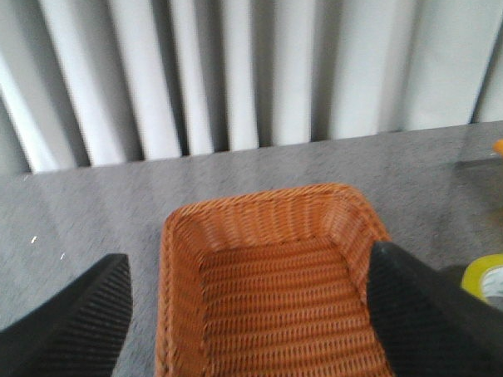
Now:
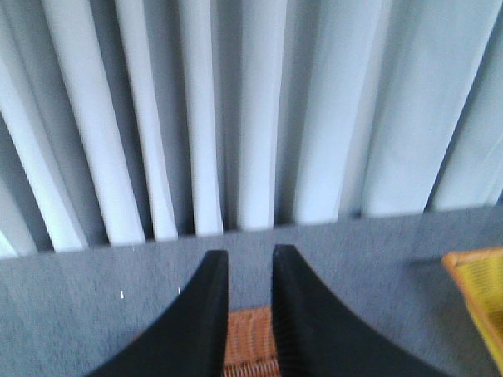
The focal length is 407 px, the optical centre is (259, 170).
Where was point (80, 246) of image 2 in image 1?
[118, 161]
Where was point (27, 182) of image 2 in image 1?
[65, 92]
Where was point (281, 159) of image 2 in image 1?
[314, 63]
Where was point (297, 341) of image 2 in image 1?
on the gripper
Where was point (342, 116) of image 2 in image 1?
[378, 0]
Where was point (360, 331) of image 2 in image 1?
on the gripper
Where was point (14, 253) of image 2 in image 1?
[55, 169]
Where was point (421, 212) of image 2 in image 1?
[466, 122]
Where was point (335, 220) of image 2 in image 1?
[374, 133]
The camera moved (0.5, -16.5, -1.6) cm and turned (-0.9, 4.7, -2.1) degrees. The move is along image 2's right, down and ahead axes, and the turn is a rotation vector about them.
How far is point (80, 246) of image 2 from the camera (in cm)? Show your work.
Match in image 1: (118, 161)
Lens distortion: small
Without the rotation = (118, 161) rotated by (0.9, -4.7, 2.1) degrees = (80, 148)
Disparity in y = 148 − 246 = -98 px
Pixels from centre = 148 − 170 = -22 px
Depth = (focal length × move down − pixels from centre × move ahead) ÷ disparity = (407 × (-16.5) − (-22) × (-1.6)) ÷ (-98) = (-6715.5 − 35.2) ÷ (-98) = -6750.7 ÷ (-98) = 68.9 cm
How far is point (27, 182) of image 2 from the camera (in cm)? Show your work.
Match in image 1: (65, 92)
Lens distortion: small
Without the rotation = (65, 92) rotated by (0.9, -4.7, 2.1) degrees = (25, 74)
Disparity in y = 74 − 182 = -108 px
Pixels from centre = 74 − 170 = -96 px
Depth = (focal length × move down − pixels from centre × move ahead) ÷ disparity = (407 × (-16.5) − (-96) × (-1.6)) ÷ (-108) = (-6715.5 − 153.6) ÷ (-108) = -6869.1 ÷ (-108) = 63.6 cm
